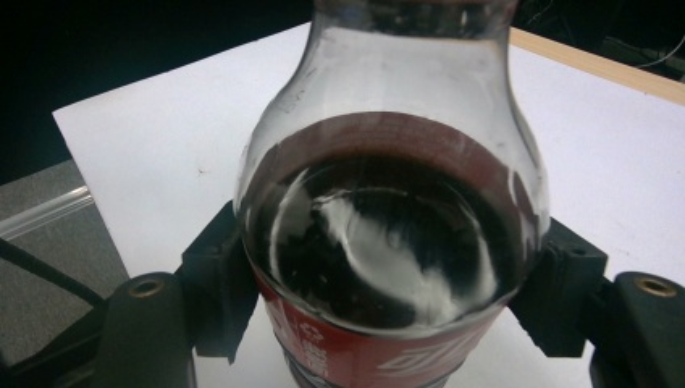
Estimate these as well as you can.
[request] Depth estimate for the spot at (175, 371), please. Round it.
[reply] 5 cm.
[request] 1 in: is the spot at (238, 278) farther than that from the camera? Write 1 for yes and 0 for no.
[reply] 1
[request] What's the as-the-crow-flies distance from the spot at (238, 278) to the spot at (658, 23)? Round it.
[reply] 185 cm.
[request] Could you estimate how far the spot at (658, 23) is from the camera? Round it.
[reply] 131 cm.
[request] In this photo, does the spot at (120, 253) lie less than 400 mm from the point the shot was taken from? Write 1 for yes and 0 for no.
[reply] 1
